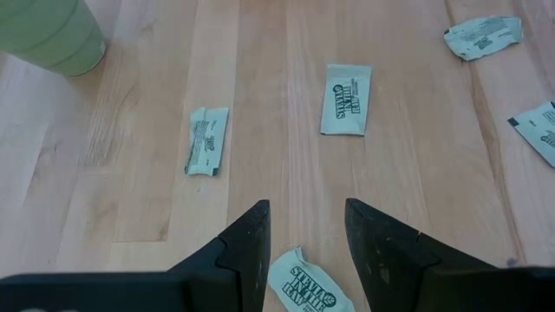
Input: What is the separation between the fingertips and the green cup at pixel (50, 35), in centimetres? Number only.
Output: 26.8
